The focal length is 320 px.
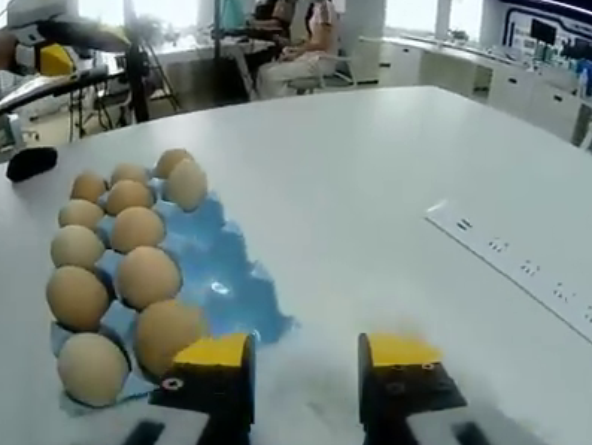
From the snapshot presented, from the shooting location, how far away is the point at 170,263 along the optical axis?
6.82 inches

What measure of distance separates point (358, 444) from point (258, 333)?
8.1 cm

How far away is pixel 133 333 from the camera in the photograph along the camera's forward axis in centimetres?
14.6

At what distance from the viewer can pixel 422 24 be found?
461.6cm

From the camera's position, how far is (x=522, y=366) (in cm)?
15.6

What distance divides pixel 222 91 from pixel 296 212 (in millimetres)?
1979

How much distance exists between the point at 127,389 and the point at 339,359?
0.348 ft

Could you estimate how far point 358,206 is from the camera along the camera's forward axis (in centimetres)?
30.9

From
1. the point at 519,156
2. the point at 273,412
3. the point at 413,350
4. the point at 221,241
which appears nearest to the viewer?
the point at 413,350

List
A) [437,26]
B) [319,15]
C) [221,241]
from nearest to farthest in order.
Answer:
1. [221,241]
2. [319,15]
3. [437,26]

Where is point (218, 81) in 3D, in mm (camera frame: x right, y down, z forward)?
(-542, -952, 1944)

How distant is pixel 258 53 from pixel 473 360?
7.120ft

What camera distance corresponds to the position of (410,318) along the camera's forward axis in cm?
16.6

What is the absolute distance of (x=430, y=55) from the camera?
2442 millimetres

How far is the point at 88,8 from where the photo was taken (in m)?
2.605

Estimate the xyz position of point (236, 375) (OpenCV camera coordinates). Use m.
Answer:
(-0.018, 0.046, 0.086)

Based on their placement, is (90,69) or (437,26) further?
(437,26)

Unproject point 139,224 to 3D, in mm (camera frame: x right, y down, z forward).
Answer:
(-105, 4, 192)

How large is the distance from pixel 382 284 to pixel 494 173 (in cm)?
28.1

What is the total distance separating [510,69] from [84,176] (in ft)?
8.518

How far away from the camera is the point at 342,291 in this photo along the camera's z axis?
0.222 m

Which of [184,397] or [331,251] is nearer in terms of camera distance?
[184,397]
